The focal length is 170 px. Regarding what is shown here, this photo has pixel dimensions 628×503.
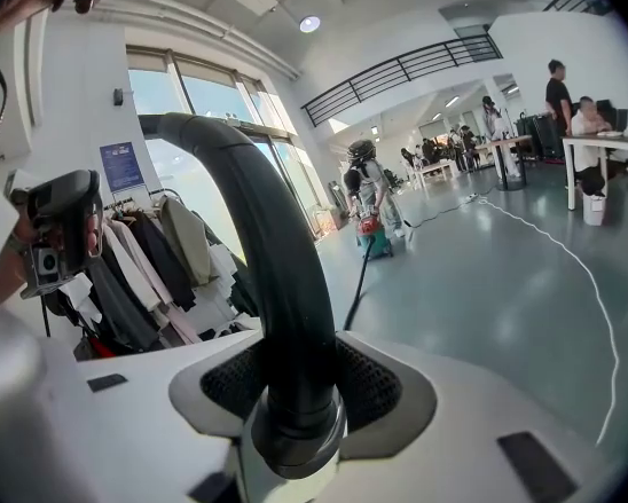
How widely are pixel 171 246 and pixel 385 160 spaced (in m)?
7.81

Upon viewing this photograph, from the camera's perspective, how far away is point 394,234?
7.358 feet

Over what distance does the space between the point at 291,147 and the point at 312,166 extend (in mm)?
725

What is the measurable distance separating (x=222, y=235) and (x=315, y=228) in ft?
7.63

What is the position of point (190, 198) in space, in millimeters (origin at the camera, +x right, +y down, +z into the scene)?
(-1451, -625, 1705)

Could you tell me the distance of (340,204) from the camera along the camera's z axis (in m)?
4.64

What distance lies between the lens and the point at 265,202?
79mm

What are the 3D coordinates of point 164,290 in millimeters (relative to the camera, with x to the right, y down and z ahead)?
(-841, 223, 765)

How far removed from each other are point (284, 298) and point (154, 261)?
1.13 m

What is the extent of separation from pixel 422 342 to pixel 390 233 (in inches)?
66.74

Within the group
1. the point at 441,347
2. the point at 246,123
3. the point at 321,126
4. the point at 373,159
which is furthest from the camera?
the point at 321,126

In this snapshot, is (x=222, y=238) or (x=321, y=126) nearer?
(x=222, y=238)

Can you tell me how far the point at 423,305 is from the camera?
106.2 cm

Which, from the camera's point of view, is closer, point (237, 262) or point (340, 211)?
point (237, 262)

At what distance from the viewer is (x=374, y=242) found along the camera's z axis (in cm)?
187.7

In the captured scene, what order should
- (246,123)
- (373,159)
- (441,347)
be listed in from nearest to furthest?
1. (441,347)
2. (373,159)
3. (246,123)

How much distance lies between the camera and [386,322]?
108.5 cm

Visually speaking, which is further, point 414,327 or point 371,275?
point 371,275

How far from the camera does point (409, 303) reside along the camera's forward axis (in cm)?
114.3

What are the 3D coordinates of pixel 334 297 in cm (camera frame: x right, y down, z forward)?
(19.7, 44.7, 163.7)

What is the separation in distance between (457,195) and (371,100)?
11.006 ft

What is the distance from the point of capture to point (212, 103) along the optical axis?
2094 millimetres

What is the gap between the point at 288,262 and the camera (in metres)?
0.08
